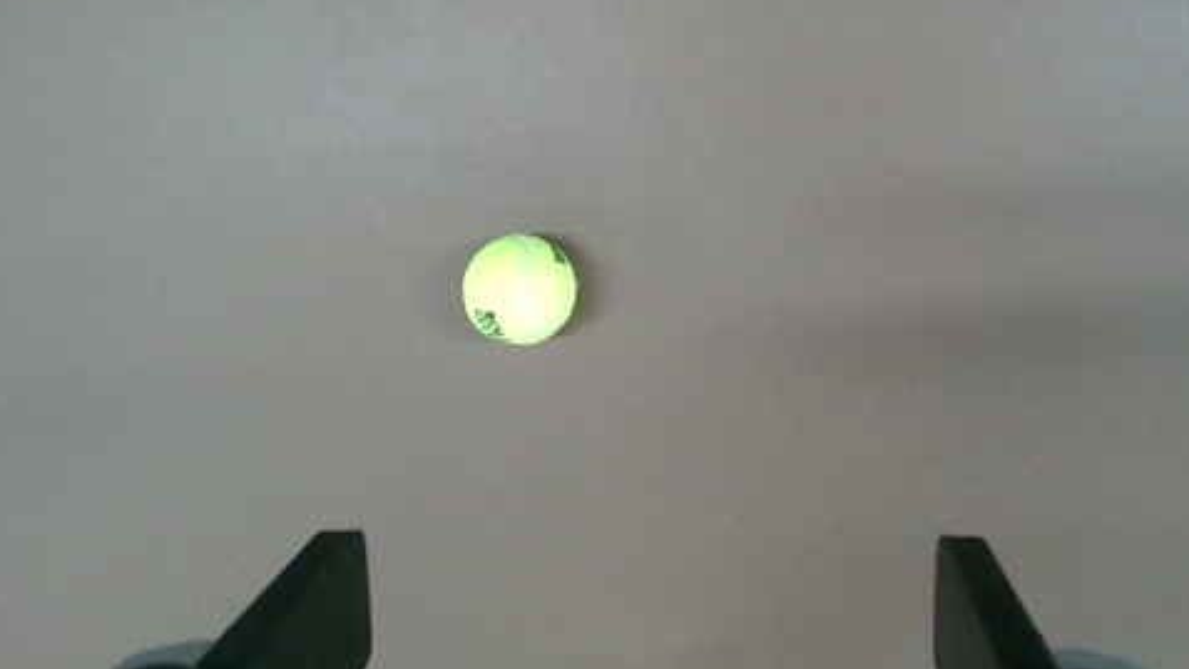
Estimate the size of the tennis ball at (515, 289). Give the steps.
True size ≈ 6.8 cm
Opposite edges: (463, 289), (575, 289)
Size in pixels = 575 - 463 = 112 px
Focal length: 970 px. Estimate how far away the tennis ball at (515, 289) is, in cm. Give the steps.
Depth = focal length × true size / size in pixels = 970 × 6.8 / 112 = 58.9 cm
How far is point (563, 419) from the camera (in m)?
0.64
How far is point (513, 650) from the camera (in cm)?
66.0
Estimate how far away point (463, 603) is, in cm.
65.6
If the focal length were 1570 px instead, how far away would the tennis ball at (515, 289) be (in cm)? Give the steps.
Depth = focal length × true size / size in pixels = 1570 × 6.8 / 112 = 95.3 cm
